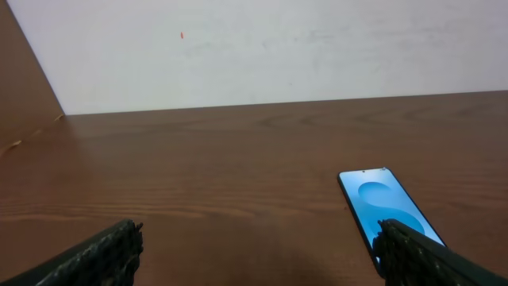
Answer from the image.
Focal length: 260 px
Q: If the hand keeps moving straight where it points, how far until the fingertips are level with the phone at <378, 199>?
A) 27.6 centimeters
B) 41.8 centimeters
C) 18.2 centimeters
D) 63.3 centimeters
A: C) 18.2 centimeters
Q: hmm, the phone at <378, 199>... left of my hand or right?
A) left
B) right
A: B) right
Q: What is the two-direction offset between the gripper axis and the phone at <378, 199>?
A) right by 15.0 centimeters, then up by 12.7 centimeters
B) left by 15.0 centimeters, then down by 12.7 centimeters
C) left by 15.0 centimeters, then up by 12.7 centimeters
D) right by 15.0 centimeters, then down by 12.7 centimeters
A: D) right by 15.0 centimeters, then down by 12.7 centimeters
